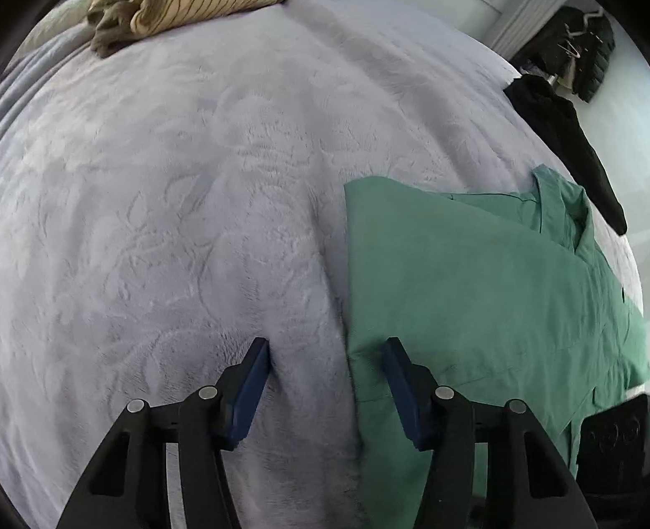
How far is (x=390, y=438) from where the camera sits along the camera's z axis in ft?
0.364

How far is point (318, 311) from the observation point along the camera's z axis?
13.7 cm

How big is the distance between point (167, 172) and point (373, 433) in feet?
0.703

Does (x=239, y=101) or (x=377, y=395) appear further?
(x=239, y=101)

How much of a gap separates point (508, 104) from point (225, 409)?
617 mm

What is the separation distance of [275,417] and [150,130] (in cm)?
24.1

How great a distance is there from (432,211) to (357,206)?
0.051m

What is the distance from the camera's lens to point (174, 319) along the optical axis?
0.393 feet

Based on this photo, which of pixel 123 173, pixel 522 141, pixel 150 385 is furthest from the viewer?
pixel 522 141

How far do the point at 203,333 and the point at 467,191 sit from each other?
23.2 cm

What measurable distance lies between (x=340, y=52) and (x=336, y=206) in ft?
0.840

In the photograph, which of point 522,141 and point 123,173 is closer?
point 123,173

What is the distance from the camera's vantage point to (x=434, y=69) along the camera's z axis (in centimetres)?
29.8

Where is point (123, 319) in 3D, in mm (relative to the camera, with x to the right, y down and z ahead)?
(-117, 31, 112)

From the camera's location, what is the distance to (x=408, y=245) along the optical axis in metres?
0.146

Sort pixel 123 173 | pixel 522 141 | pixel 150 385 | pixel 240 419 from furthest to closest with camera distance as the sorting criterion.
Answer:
pixel 522 141
pixel 123 173
pixel 150 385
pixel 240 419

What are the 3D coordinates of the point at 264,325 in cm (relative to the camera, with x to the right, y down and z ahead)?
(-3.2, 3.2, 13.0)

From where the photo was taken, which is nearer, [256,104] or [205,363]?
[205,363]

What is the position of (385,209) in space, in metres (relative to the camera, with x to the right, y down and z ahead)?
(0.037, -0.034, 0.153)

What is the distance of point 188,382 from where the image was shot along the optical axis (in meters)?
0.109

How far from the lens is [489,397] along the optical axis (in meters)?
0.122

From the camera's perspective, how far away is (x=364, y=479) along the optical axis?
105 millimetres

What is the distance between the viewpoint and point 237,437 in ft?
0.214
